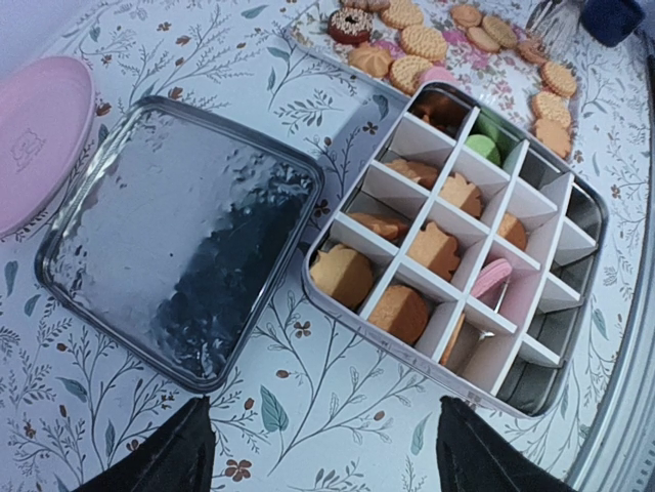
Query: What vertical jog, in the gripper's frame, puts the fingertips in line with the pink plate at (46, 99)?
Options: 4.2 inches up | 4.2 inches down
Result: 4.2 inches up
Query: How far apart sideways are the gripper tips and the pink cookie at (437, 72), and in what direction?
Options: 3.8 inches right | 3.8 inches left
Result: 3.8 inches right
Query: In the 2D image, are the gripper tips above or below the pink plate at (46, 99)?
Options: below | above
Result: below
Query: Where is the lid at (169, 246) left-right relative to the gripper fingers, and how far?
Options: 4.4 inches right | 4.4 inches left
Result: 4.4 inches left
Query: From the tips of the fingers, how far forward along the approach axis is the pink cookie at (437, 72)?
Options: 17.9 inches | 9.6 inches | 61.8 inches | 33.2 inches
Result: 9.6 inches
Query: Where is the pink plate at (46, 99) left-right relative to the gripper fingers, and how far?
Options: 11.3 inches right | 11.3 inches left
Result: 11.3 inches left
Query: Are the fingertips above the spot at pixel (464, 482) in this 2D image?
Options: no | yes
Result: yes
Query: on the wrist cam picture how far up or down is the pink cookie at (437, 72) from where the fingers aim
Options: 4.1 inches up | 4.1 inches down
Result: 4.1 inches up
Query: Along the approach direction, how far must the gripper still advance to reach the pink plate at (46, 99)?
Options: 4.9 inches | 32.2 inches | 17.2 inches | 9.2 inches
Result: 9.2 inches
